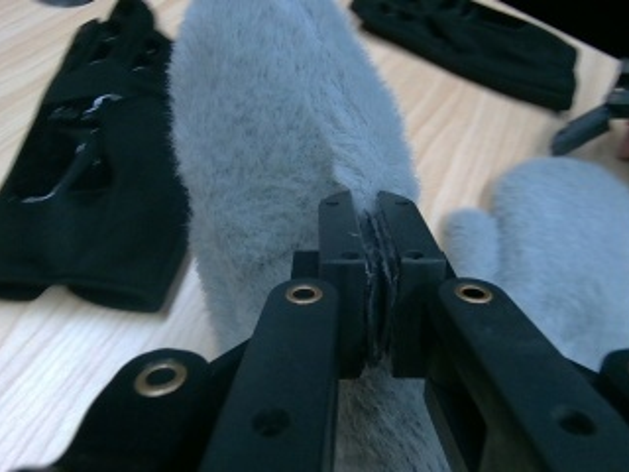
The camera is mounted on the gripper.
depth margin the point at (181, 309) over the point at (384, 372) (centimetres)	10.9
depth of the point at (360, 315) (centimetres)	8.6
more distant: the point at (250, 146) or the point at (18, 83)	point at (18, 83)
